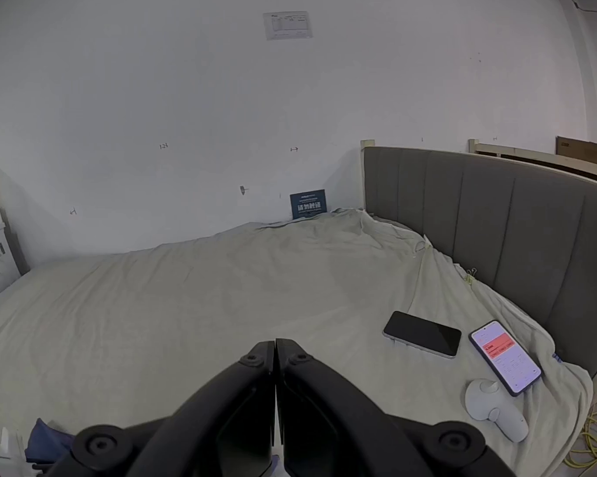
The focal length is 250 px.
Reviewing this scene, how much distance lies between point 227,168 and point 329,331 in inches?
35.57

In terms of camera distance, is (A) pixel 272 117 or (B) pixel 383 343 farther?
(A) pixel 272 117

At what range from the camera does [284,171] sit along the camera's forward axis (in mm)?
1161

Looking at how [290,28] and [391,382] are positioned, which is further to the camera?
[290,28]

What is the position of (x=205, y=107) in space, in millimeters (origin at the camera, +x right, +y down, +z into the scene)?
(-419, -604, 983)

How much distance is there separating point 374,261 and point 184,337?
53.3 centimetres

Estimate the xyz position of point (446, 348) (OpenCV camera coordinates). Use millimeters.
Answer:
(277, 202, 382)

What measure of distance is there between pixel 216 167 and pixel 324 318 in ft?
2.904

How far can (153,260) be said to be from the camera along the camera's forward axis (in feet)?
2.978

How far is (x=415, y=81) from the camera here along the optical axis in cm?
110.2

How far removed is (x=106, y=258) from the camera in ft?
3.222

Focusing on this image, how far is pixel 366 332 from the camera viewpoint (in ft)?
1.504

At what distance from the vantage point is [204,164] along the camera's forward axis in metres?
1.073

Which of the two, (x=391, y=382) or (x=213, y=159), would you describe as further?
(x=213, y=159)

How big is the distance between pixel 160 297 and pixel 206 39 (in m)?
1.133

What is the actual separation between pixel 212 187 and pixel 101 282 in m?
0.656

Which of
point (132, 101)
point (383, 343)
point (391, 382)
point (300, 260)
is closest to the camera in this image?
point (391, 382)

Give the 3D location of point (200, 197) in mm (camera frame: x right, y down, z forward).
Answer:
(-468, -196, 1121)

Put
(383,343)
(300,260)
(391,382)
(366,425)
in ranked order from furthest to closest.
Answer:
(300,260), (383,343), (391,382), (366,425)

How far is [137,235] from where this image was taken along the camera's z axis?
1109 mm

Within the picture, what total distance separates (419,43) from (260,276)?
149.0 centimetres

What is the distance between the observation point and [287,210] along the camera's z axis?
1228mm

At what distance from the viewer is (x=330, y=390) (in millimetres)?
68
